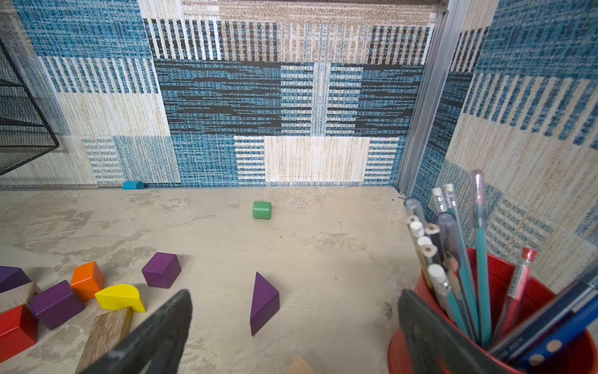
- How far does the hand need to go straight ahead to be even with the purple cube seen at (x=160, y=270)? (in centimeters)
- 12.7 centimeters
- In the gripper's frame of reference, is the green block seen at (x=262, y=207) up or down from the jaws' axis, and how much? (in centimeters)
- down 11.7 centimeters
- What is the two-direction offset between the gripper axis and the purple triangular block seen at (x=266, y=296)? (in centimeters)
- left 3.4 centimeters / down 12.2 centimeters
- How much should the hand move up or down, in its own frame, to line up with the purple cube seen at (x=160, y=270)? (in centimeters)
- down 11.8 centimeters
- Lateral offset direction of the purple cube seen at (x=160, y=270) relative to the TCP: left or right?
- left
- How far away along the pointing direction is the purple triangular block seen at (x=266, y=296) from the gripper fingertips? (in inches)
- 3.8 inches
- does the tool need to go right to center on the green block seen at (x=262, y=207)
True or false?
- false
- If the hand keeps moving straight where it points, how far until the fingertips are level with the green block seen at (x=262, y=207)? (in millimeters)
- 266 millimeters
